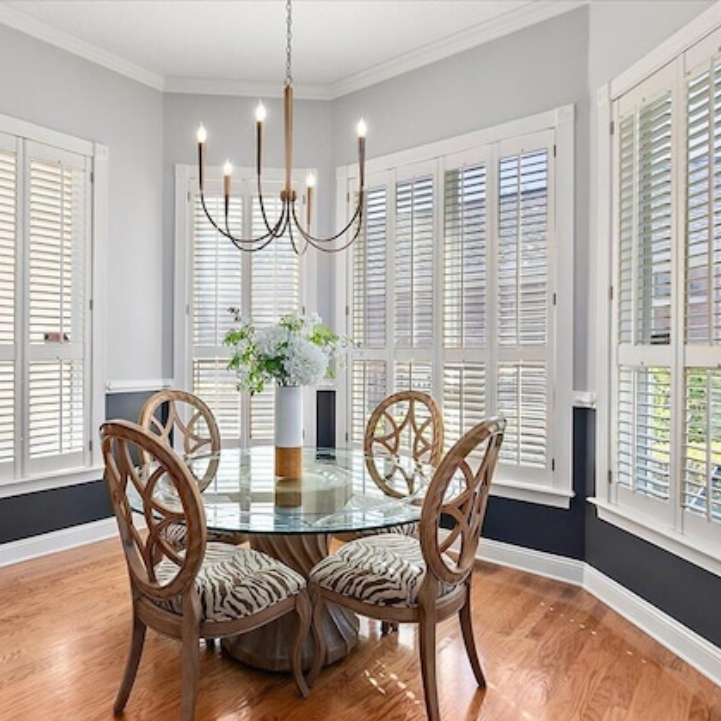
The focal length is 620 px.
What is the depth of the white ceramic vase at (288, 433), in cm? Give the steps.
Edges: (288, 385), (288, 481)
Real size ≈ 39.0 cm
Size in the image = 481 - 385 = 96 px
Distance = focal length * real size / size in the image = 620 * 39.0 / 96 = 251.9 cm
